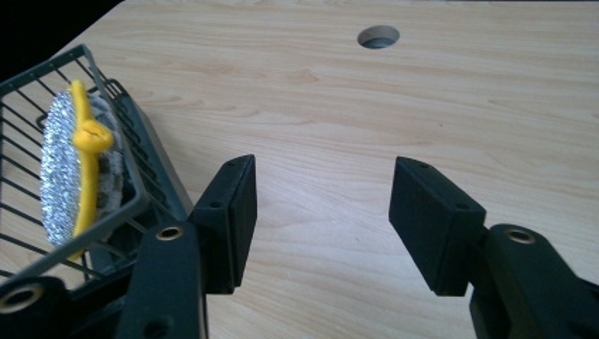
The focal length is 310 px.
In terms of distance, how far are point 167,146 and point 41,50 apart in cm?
55.1

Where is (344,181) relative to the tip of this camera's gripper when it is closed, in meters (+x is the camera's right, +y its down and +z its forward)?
(0.030, 0.004, 0.151)

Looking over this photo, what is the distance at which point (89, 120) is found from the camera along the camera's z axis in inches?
6.44

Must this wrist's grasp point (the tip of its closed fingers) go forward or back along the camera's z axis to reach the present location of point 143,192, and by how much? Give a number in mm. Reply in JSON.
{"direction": "forward", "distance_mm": 68}

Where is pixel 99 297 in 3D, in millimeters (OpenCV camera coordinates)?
(-41, 27, 63)

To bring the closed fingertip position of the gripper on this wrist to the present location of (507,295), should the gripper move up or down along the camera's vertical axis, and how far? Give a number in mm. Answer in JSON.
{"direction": "down", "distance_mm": 17}

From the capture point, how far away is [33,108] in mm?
448

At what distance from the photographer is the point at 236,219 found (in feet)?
0.258

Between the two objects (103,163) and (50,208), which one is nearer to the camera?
(103,163)

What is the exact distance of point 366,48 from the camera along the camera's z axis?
364 millimetres

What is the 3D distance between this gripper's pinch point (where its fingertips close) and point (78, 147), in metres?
0.131

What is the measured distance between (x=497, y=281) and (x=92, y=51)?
2.107 ft

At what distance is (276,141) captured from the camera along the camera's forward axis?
30.7 centimetres

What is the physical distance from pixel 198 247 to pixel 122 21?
654 millimetres

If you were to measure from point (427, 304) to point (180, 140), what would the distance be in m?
0.283

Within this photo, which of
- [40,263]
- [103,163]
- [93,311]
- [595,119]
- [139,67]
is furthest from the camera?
[139,67]

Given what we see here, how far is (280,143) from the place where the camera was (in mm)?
304

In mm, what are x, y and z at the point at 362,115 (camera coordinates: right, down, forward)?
(63, -53, 304)

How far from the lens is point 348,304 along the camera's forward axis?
20.6cm

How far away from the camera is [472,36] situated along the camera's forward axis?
1.106 feet

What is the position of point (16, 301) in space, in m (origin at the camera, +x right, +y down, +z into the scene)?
(-0.052, 0.024, 0.056)

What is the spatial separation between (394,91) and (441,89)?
44 mm

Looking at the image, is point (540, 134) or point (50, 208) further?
point (540, 134)

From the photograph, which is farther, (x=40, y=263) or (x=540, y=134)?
(x=540, y=134)

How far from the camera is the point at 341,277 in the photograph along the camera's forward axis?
21.7 cm

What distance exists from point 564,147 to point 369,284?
0.618 ft

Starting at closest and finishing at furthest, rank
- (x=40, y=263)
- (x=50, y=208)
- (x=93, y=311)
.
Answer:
1. (x=93, y=311)
2. (x=40, y=263)
3. (x=50, y=208)
